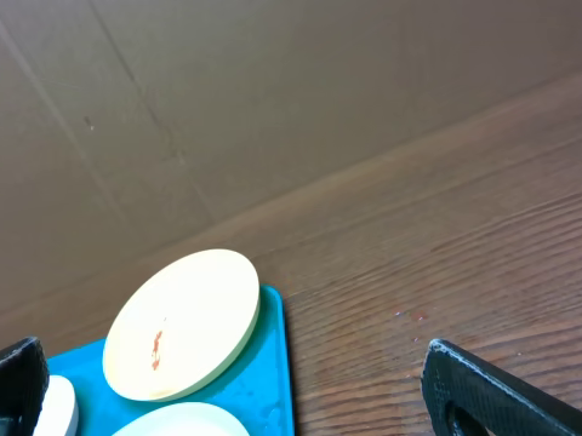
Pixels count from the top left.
Question: Sorting detections by x ascending, would the white plate at <183, 325> come after or before an object sitting exactly at the image centre?
Answer: before

Question: Which side edge, left or right, could the white plate at <183, 325> reach only after the longer sideways trip?
Answer: right

